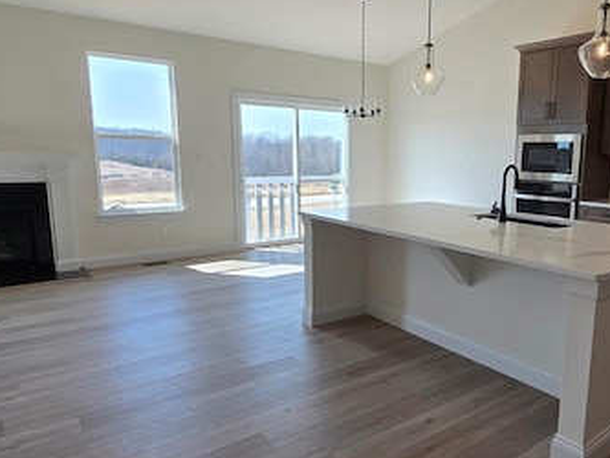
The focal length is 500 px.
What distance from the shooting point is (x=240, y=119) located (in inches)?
255

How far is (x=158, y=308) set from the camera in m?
4.36

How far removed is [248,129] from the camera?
6.58 meters

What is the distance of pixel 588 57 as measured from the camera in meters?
2.43

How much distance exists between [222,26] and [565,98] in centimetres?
381

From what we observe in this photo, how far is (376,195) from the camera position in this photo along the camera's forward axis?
24.9 ft

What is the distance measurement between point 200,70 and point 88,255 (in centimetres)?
241

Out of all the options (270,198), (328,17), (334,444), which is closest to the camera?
(334,444)

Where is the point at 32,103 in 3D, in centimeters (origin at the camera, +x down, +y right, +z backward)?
(-120, -254, -545)

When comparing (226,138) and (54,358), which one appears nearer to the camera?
(54,358)

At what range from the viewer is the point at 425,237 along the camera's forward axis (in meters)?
2.50

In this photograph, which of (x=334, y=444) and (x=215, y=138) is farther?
(x=215, y=138)

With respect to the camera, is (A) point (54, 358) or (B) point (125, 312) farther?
(B) point (125, 312)

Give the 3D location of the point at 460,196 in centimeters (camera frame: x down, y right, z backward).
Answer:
(-42, 209, -629)

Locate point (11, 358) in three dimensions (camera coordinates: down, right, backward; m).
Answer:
(0.81, -1.75, -3.46)

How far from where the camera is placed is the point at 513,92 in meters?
5.48

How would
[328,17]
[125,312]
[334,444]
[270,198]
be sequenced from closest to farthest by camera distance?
[334,444], [125,312], [328,17], [270,198]

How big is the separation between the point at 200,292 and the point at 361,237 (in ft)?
5.77

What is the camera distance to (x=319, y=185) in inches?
284

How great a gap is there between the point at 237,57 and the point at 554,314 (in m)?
5.11

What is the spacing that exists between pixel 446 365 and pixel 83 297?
3321 millimetres

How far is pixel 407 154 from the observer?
7.12 meters

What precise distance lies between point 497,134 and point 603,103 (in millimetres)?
1477
